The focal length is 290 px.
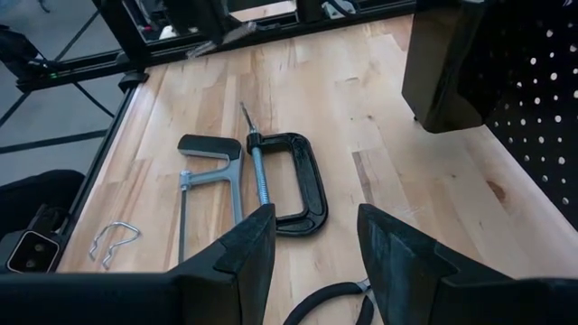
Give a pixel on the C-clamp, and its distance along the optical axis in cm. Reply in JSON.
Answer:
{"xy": [289, 176], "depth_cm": 36.3}

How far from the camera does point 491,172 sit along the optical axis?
1.048 feet

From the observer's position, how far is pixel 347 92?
0.448 metres

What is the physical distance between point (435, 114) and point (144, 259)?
344 millimetres

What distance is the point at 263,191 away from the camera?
0.334 meters

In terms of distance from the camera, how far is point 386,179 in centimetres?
33.8

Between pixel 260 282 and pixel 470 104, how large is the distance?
288mm

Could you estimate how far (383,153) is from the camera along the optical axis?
1.185 ft

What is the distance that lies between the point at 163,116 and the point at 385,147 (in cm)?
35.7

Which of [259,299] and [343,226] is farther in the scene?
[343,226]

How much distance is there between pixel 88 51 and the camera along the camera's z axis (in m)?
2.798

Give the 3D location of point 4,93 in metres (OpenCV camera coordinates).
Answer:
(-2.516, -0.629, 2.543)

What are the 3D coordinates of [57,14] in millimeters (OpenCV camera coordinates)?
(-2795, -1799, 3464)

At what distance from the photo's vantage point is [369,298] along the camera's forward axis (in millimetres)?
255

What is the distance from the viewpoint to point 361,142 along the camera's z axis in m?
0.379

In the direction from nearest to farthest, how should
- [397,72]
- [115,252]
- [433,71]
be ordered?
[433,71], [115,252], [397,72]

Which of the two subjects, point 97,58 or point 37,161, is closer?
point 97,58

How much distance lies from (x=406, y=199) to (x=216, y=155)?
0.802ft
